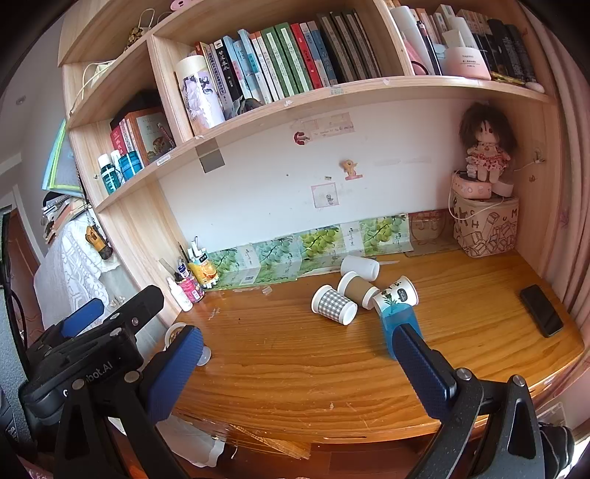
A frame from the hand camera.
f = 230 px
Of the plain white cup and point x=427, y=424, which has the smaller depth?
point x=427, y=424
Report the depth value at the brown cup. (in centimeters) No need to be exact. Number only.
49
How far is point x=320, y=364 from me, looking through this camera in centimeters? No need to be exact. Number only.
42
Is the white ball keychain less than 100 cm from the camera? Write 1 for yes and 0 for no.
can't see any white ball keychain
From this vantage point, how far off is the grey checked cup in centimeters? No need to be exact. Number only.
48
